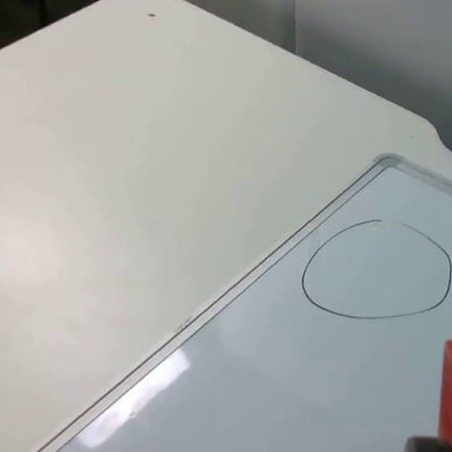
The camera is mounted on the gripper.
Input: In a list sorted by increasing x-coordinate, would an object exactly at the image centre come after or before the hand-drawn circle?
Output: Before
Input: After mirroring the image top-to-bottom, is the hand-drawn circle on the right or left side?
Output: Right
